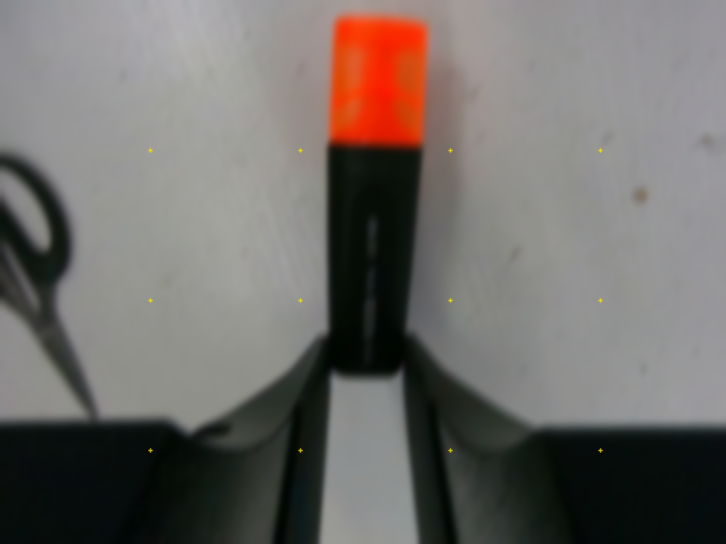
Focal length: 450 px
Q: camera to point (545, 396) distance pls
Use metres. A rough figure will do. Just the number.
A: 0.19
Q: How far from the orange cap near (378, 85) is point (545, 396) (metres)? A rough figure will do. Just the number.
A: 0.14
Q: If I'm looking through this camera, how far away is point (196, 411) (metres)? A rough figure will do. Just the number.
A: 0.20
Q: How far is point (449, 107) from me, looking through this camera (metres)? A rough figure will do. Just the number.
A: 0.15
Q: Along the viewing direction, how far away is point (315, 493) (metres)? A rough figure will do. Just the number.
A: 0.10
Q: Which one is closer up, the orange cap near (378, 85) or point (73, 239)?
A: orange cap near (378, 85)
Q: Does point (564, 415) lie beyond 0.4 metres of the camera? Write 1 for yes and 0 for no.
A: 0
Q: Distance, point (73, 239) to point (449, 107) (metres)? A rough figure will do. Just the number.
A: 0.15
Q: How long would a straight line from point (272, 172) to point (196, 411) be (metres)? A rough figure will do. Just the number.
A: 0.11
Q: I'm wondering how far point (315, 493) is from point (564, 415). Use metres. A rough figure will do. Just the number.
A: 0.13
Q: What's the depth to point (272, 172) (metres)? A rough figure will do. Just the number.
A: 0.16
